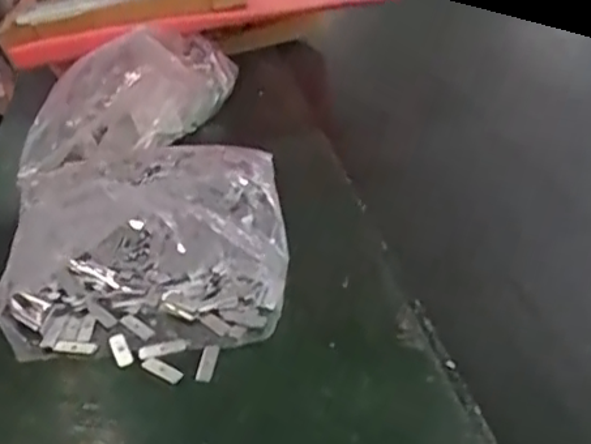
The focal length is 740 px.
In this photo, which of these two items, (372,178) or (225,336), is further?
(372,178)

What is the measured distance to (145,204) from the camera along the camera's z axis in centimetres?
38.8

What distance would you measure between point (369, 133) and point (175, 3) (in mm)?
218

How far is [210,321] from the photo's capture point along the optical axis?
409 millimetres

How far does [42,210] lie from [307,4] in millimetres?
346

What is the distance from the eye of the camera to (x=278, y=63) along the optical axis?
728 millimetres

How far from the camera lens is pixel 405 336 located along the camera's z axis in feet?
1.267

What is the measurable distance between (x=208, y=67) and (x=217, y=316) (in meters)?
0.277

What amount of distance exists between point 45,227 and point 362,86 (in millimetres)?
219

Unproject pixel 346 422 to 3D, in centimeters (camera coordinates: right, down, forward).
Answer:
(2.3, 9.1, 33.7)

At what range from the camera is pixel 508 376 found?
1.812ft

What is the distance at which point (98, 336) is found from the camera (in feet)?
1.321

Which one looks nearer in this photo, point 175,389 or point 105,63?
point 175,389

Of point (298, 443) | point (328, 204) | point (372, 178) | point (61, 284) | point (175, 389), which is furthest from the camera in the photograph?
point (328, 204)

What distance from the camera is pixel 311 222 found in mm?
656

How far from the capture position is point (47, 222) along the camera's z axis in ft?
1.467

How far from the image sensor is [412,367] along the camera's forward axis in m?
0.363

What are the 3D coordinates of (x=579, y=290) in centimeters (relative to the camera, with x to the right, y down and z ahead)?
(18.1, 4.4, 47.6)

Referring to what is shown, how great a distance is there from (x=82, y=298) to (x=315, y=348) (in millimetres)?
140

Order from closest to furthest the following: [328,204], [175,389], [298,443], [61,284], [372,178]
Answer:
[298,443] → [175,389] → [61,284] → [372,178] → [328,204]

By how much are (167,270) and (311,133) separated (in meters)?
0.225

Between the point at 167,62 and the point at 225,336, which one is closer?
the point at 225,336

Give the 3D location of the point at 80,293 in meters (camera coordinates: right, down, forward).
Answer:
(-0.126, 0.042, 0.428)
